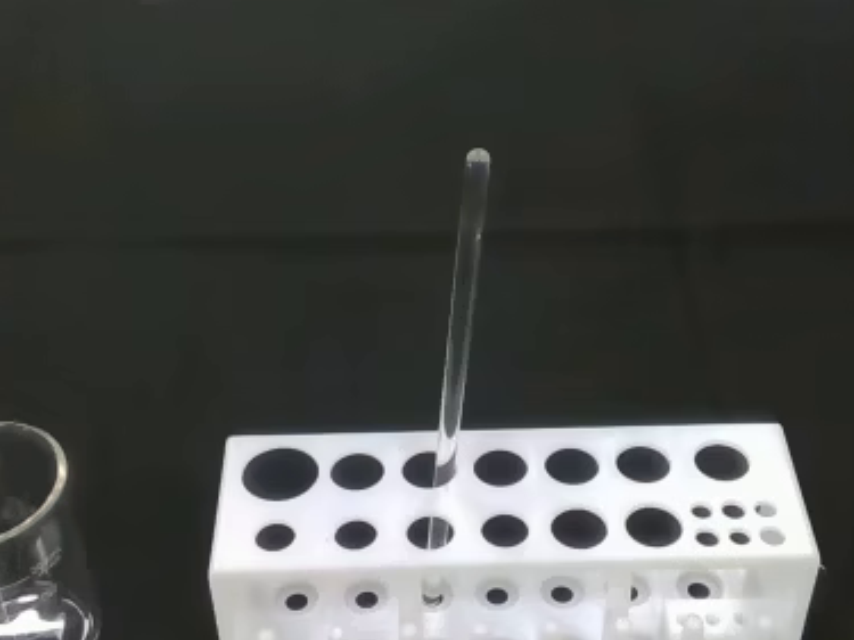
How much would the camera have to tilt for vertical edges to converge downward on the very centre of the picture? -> 49°
